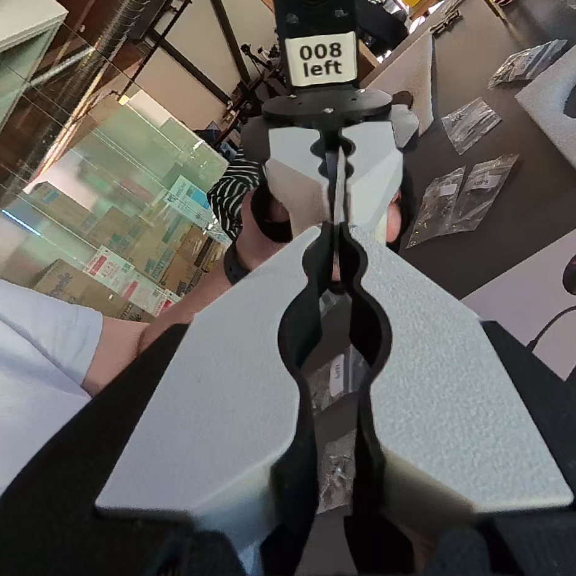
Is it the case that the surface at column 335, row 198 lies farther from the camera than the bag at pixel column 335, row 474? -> no
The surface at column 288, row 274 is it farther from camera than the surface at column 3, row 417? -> no
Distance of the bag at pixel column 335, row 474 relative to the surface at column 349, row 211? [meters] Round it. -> 0.15 m
